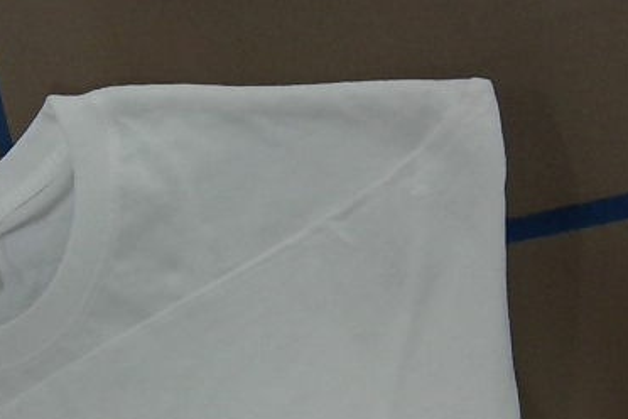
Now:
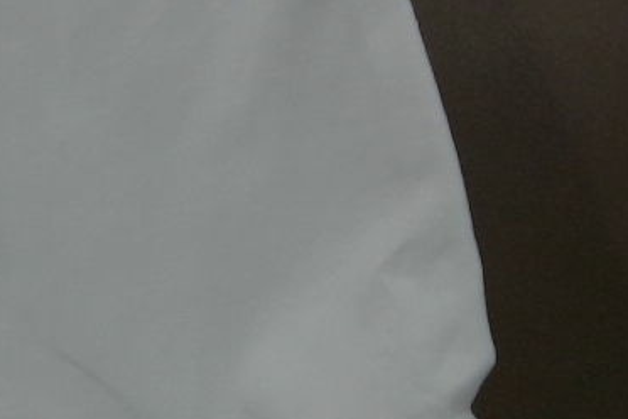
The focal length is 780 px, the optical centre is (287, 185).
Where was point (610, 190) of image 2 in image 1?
out of view
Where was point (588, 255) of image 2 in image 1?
out of view
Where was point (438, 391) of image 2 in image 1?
out of view
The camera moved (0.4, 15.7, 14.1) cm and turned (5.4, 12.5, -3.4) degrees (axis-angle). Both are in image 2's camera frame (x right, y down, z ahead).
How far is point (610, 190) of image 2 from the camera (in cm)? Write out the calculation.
Same point in image 1: out of view, so can't triangulate
Depth by eye ≈ 17.6 cm
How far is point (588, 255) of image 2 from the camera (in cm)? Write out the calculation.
Same point in image 1: out of view, so can't triangulate
Depth by eye ≈ 17.5 cm
